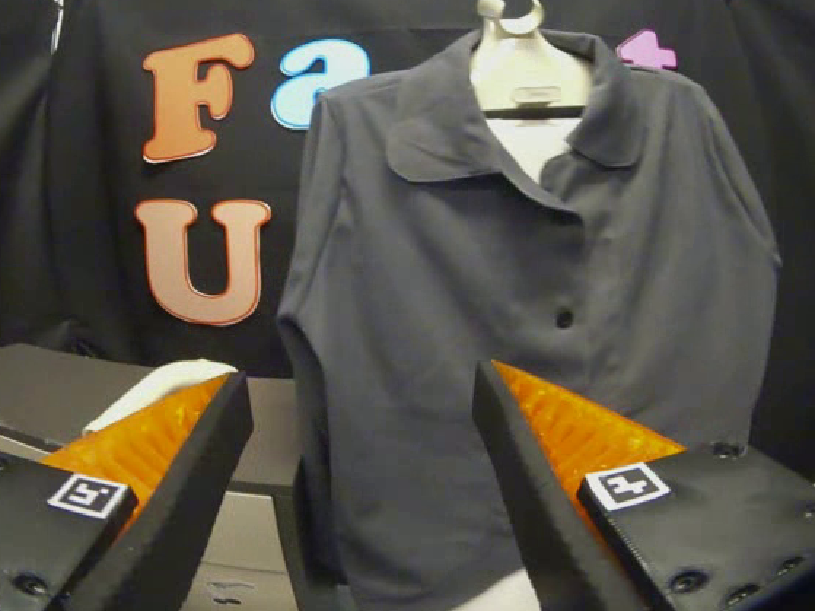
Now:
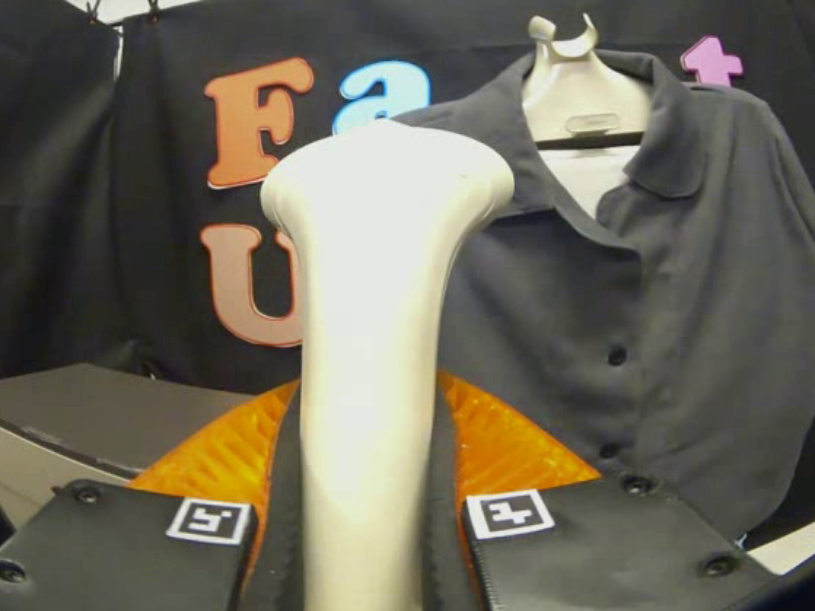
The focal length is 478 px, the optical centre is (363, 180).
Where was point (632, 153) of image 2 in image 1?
[573, 124]
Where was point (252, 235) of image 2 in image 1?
[188, 210]
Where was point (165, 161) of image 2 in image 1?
[100, 134]
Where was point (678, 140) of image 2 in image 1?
[618, 114]
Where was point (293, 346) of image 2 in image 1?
[229, 324]
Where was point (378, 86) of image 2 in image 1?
[318, 63]
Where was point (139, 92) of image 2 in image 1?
[77, 65]
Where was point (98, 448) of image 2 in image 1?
[43, 430]
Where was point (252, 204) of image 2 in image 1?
[189, 179]
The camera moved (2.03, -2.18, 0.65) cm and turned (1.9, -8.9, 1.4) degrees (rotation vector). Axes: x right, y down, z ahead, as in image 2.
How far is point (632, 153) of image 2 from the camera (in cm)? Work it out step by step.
Same point in image 1: (573, 124)
Lens distortion: too large to triangulate
Estimated depth ≈ 35.1 cm
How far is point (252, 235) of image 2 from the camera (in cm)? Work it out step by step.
Same point in image 1: (188, 210)
Lens distortion: too large to triangulate
Estimated depth ≈ 109.2 cm
